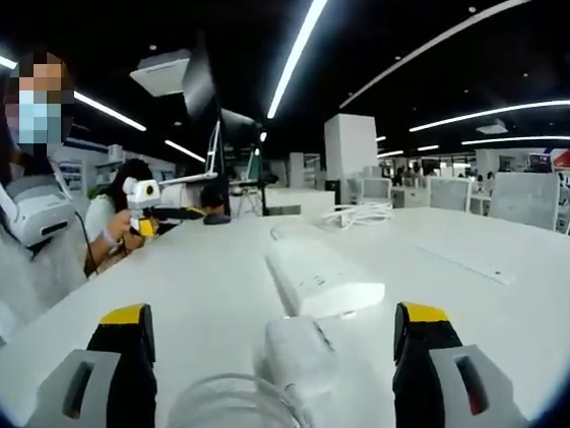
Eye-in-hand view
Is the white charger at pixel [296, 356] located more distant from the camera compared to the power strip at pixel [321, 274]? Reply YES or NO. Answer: NO
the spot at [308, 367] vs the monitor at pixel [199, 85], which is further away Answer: monitor at pixel [199, 85]
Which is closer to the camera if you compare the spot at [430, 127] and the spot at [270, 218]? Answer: spot at [270, 218]
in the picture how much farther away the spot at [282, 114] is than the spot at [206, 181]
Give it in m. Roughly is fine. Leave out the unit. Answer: 4.00
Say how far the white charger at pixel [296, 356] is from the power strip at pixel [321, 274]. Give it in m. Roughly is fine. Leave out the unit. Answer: 0.12
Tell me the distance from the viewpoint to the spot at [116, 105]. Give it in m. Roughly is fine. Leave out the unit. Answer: 2.71
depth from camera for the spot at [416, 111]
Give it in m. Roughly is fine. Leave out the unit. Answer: 3.69
